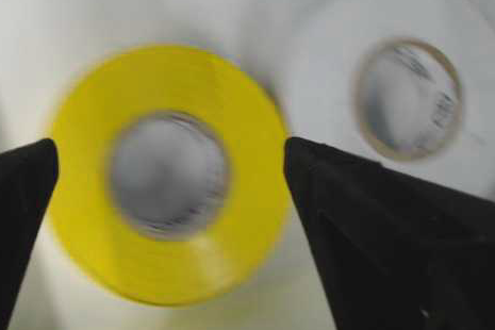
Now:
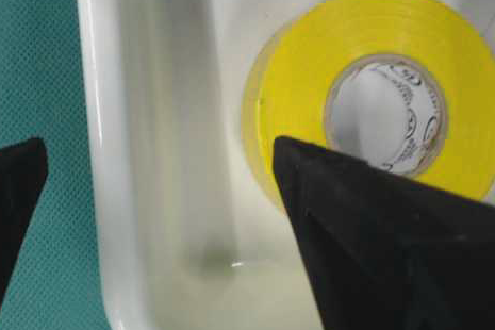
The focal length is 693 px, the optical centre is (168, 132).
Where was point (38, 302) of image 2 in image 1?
out of view
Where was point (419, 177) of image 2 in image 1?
[212, 232]
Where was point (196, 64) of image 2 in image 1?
out of view
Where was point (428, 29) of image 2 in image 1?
[199, 86]
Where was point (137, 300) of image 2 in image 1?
out of view
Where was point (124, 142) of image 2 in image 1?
out of view
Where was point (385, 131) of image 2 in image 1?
[188, 184]
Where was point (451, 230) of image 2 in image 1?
on the gripper
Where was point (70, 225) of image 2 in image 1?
out of view
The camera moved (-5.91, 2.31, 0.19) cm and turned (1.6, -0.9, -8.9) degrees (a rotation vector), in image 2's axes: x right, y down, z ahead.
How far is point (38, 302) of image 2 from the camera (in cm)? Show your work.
Same point in image 1: out of view, so can't triangulate
Depth by eye ≈ 19.7 cm
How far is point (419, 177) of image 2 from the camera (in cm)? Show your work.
Same point in image 1: (212, 232)
Lens distortion: small
Corrected for the turn = (212, 232) rotated by (-1.6, 0.9, 8.9) degrees = (206, 258)
Parallax in x = 206 - 419 = -213 px
Pixels from centre = 206 - 168 = 38 px
Depth = (focal length · move right - pixels from centre · move ahead) / parallax = (693 · (-5.91) - 38 · 0.19) / (-213) = (-4095.63 - 7.22) / (-213) = -4102.85 / (-213) = 19.3 cm
